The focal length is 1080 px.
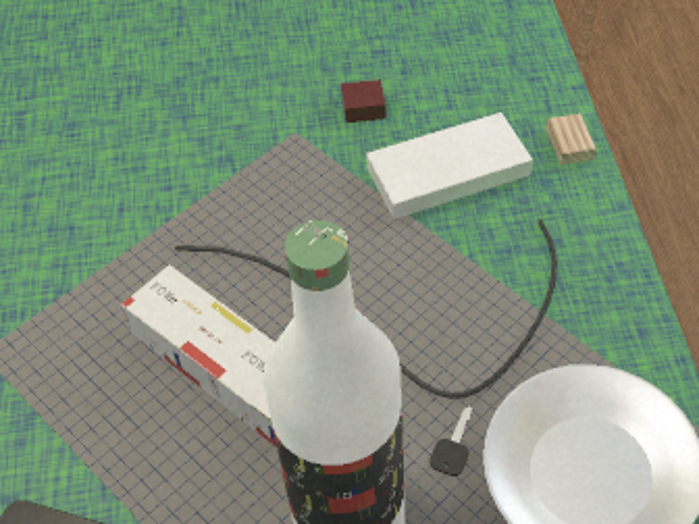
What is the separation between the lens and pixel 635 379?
0.784m

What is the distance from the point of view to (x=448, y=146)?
93.4cm

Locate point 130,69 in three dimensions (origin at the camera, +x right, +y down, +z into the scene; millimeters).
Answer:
(-208, -184, 1045)

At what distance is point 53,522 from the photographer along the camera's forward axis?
76.2 centimetres

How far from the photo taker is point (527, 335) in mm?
832

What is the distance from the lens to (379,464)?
2.088 ft

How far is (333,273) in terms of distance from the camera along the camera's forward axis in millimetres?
517

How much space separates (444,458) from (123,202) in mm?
362

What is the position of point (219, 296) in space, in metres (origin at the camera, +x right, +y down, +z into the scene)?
(-0.102, 0.026, 0.877)

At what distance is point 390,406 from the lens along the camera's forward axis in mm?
600

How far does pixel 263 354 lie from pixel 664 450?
294 millimetres

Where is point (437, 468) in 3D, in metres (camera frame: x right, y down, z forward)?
(0.063, 0.145, 0.773)

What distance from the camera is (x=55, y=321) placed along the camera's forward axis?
87.2cm

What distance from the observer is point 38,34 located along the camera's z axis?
1.082 meters
